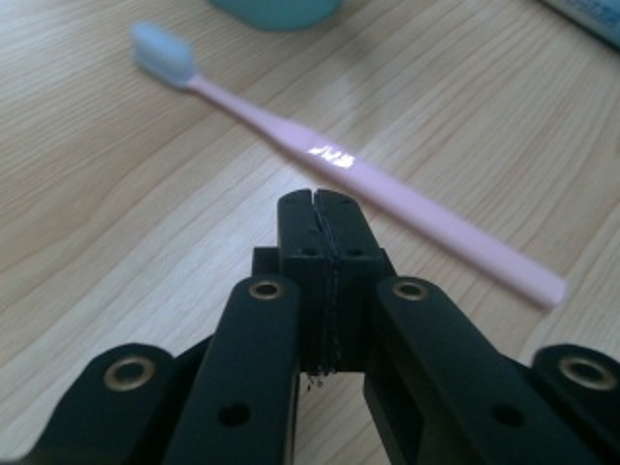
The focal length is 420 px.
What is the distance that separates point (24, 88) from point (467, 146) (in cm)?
18.0

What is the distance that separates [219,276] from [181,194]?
3.4 centimetres

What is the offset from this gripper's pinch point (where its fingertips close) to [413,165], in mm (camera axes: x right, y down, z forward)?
(38, -29, 59)

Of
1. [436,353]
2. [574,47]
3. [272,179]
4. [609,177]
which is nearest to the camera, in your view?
[436,353]

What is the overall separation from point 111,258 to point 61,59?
9.1cm

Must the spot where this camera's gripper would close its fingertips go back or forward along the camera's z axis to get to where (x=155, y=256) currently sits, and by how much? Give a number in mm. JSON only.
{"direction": "forward", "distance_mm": 26}

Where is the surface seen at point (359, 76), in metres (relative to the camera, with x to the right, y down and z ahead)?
(0.021, -0.068, 0.186)

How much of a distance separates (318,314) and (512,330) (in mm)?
97

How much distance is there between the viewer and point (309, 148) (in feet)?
0.546

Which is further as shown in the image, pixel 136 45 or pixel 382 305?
pixel 136 45

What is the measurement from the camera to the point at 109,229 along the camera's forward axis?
0.139m

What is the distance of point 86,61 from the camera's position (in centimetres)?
16.6

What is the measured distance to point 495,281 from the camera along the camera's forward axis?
156 millimetres

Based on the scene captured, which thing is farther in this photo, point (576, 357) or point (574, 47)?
point (574, 47)

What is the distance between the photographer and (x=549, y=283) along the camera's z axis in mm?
159

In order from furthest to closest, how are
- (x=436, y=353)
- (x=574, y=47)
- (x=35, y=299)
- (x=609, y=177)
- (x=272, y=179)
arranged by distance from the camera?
1. (x=574, y=47)
2. (x=609, y=177)
3. (x=272, y=179)
4. (x=35, y=299)
5. (x=436, y=353)

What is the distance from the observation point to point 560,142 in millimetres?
189

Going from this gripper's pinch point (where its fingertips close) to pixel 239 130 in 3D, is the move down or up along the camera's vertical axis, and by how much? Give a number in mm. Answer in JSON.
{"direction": "up", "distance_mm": 42}

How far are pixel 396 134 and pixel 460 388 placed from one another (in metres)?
0.136

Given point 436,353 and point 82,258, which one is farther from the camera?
point 82,258

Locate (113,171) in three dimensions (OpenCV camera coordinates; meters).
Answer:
(-0.071, -0.022, 0.148)

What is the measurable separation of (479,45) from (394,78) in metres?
0.052

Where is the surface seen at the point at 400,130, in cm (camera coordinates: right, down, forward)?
(3.7, -4.2, 17.8)

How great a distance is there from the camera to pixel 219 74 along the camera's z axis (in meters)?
0.174

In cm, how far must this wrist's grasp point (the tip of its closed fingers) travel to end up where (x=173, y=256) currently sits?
5.7

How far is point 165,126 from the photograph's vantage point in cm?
16.0

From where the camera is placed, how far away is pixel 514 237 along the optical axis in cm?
16.5
